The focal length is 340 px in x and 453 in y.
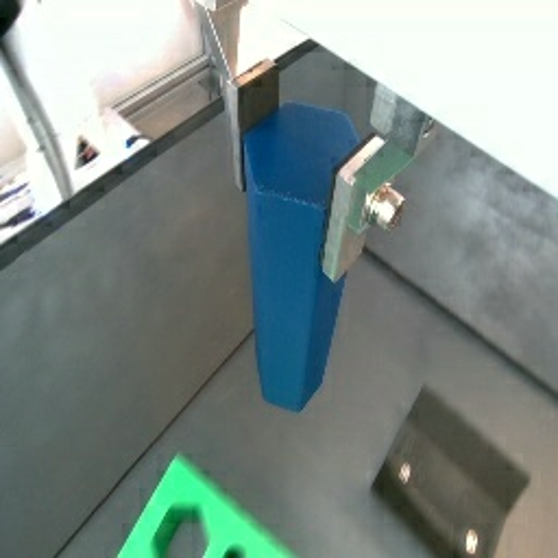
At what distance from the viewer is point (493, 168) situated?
0.460m

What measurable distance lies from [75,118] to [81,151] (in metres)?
0.035

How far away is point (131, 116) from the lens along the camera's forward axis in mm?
834

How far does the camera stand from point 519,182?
0.445m

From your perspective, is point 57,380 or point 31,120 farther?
point 31,120

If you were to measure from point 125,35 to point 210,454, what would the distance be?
2.484 ft

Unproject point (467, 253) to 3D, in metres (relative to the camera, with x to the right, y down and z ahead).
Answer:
(0.271, -0.029, 0.471)

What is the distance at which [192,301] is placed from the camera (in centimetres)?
42.8

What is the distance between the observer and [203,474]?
38.9cm

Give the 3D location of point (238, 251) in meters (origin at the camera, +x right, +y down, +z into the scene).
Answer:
(-0.046, -0.030, 0.463)

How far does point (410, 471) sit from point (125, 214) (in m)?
0.388

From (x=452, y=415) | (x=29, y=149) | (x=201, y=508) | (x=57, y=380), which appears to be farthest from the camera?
(x=29, y=149)

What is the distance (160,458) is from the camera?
397 mm

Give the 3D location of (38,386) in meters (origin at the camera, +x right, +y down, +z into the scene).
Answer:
(-0.235, 0.080, 0.340)

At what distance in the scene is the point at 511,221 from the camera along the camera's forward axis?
44.8cm

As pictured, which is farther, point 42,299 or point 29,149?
point 29,149

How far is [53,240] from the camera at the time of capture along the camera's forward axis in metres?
0.348

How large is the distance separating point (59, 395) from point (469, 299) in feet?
1.674

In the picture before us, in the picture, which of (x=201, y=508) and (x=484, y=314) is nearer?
(x=201, y=508)

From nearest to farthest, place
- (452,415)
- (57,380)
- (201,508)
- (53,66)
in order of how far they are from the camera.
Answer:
1. (201,508)
2. (57,380)
3. (452,415)
4. (53,66)

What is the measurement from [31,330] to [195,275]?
0.175 metres

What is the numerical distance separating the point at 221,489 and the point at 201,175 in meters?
0.284

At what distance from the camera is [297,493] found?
0.378 m
